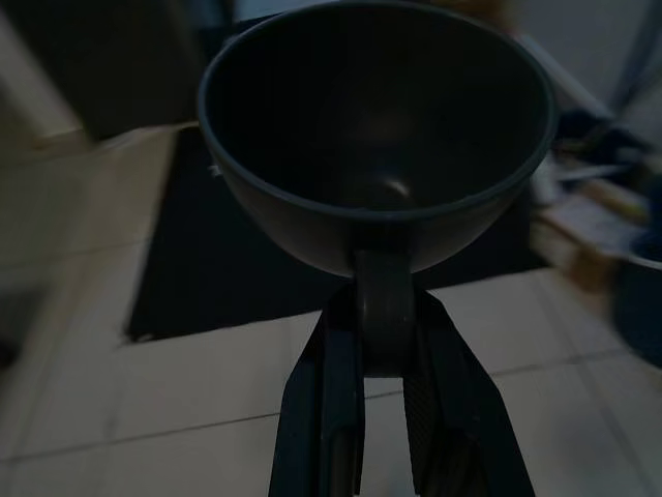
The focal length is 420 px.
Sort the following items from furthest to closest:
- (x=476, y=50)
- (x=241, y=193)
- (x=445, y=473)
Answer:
1. (x=476, y=50)
2. (x=241, y=193)
3. (x=445, y=473)

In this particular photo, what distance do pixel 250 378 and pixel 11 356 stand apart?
56.3 cm

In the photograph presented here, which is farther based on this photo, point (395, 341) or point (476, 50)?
point (476, 50)

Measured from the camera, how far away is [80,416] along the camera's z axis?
2.702ft

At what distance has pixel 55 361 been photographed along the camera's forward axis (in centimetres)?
90.9

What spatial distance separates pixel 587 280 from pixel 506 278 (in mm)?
145

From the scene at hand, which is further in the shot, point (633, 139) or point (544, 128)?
point (633, 139)

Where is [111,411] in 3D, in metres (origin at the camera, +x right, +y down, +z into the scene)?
(-0.433, 0.327, 0.819)

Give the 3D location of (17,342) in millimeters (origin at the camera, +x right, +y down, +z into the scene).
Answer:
(-724, 224, 960)

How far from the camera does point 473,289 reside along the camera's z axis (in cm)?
86.1

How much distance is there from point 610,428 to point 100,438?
89.4 cm

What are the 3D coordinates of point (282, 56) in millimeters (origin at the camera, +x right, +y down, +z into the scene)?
(-16, -61, 136)

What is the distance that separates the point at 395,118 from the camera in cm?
15.8

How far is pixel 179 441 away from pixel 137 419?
0.341 feet

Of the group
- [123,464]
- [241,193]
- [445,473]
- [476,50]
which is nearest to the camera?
[445,473]

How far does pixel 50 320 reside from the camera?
988 millimetres

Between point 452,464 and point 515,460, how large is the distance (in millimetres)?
10

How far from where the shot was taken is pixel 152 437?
2.548ft

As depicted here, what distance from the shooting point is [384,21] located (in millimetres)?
136

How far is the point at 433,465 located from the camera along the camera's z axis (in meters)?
0.072

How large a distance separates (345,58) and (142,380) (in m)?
0.873

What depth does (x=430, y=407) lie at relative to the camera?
2.83 inches
